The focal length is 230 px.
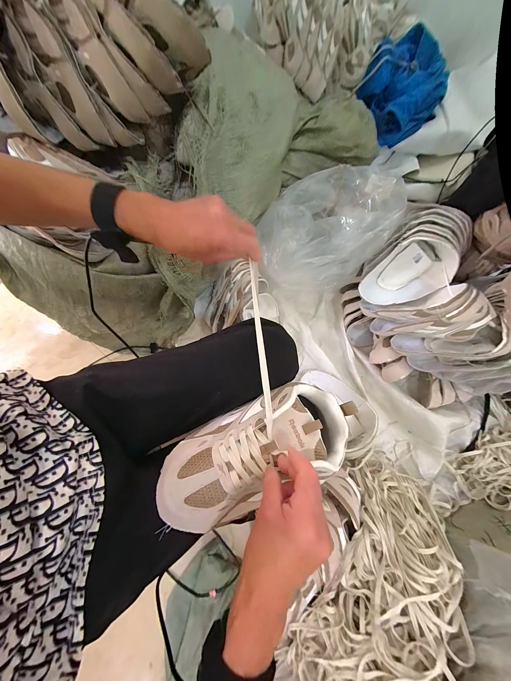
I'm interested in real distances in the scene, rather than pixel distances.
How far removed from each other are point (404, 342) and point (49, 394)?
2.392 feet

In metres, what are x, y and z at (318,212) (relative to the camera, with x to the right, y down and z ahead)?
(0.208, -0.424, 0.765)

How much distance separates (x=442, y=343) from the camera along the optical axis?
1.856 ft

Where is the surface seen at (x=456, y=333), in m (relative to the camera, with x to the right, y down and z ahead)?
(0.449, -0.015, 0.516)

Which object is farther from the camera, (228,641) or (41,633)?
(41,633)

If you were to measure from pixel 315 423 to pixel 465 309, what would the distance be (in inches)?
17.56

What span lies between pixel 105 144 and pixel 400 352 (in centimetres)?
74.4

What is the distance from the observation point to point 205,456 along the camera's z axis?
277mm

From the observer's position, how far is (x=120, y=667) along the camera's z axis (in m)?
0.517

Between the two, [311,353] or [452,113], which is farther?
[452,113]

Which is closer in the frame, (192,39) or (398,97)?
(192,39)

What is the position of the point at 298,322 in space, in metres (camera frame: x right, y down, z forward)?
(0.132, -0.056, 0.701)

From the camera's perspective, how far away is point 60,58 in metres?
0.320

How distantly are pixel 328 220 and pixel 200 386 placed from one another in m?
0.554

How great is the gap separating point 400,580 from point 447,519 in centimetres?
21.0

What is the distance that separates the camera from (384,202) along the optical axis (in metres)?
0.682

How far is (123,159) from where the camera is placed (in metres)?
0.425

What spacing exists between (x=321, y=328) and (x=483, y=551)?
56.8 cm

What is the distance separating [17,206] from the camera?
215mm

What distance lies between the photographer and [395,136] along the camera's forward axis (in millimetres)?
893

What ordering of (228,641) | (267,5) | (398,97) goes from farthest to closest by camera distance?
(398,97), (267,5), (228,641)

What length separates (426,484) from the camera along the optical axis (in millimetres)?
571

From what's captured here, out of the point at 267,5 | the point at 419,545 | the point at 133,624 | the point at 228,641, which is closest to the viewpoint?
the point at 228,641
